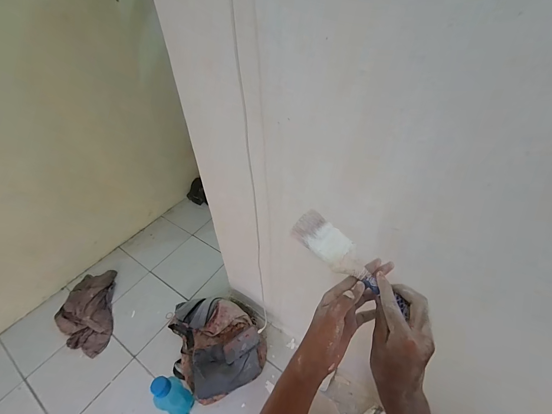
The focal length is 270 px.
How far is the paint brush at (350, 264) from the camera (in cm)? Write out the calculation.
Edges: (299, 218), (409, 313)
Real size parallel to the image plane ≈ 19.8 cm
Apparent size = √((409 - 299)² + (313 - 218)²) = 145 px
Distance = focal length · real size / apparent size = 270 · 19.8 / 145 = 36.9 cm
